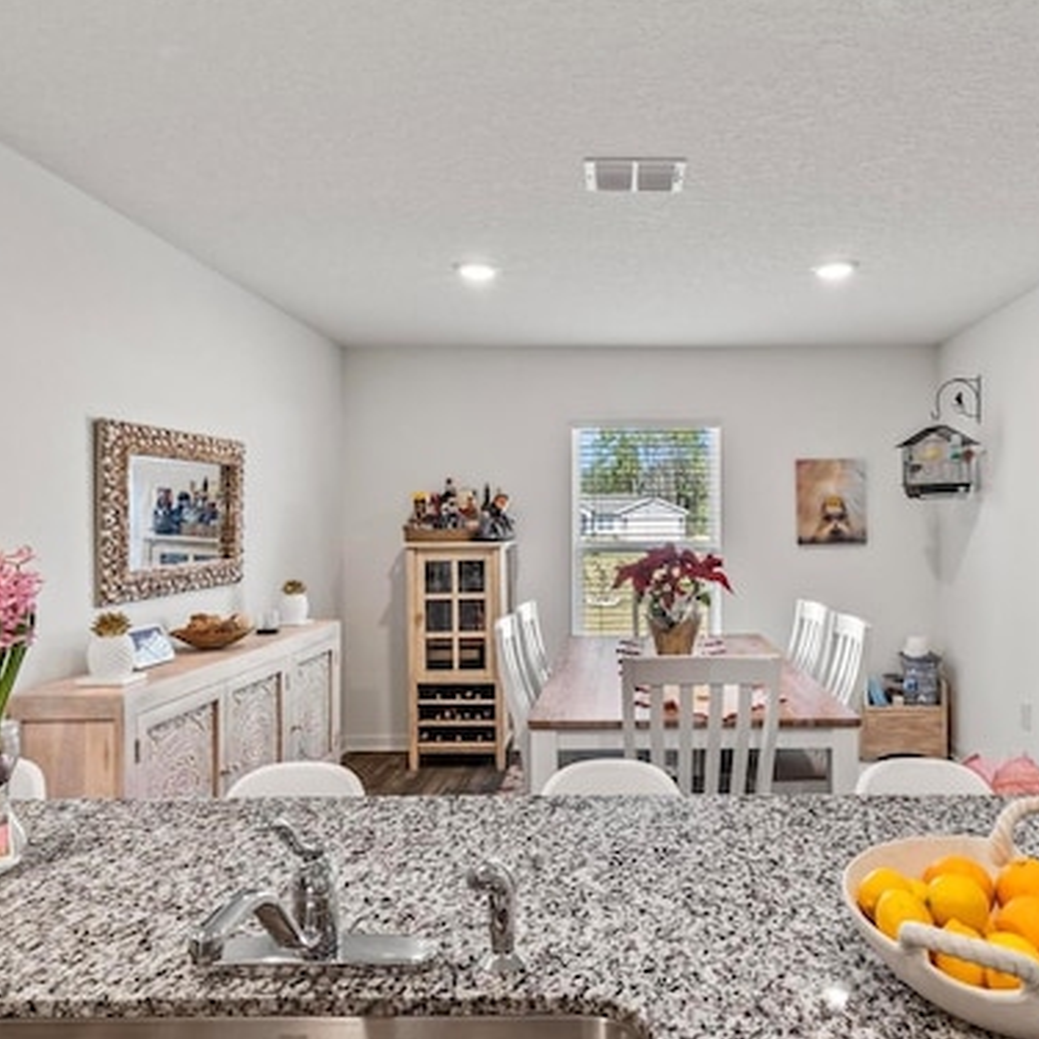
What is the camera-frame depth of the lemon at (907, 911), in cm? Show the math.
Edges: (872, 917), (932, 917)
True size parallel to the image plane ≈ 6.6 cm
Size in pixels = 932 - 872 = 60 px
Focal length ≈ 850 px
Distance = focal length · true size / size in pixels = 850 · 6.6 / 60 = 93.5 cm
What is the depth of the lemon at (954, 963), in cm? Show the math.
Edges: (958, 921), (958, 982)
True size parallel to the image plane ≈ 6.1 cm
Size in pixels = 982 - 921 = 61 px
Distance = focal length · true size / size in pixels = 850 · 6.1 / 61 = 85.0 cm
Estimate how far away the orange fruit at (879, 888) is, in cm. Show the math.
Edges: (858, 908), (907, 875)
True size parallel to the image plane ≈ 6.8 cm
Size in pixels = √((907 - 858)² + (908 - 875)²) = 59 px
Distance = focal length · true size / size in pixels = 850 · 6.8 / 59 = 98.0 cm
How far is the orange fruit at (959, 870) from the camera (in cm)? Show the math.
Edges: (924, 869), (994, 888)
True size parallel to the image plane ≈ 8.4 cm
Size in pixels = √((994 - 924)² + (888 - 869)²) = 73 px
Distance = focal length · true size / size in pixels = 850 · 8.4 / 73 = 97.8 cm
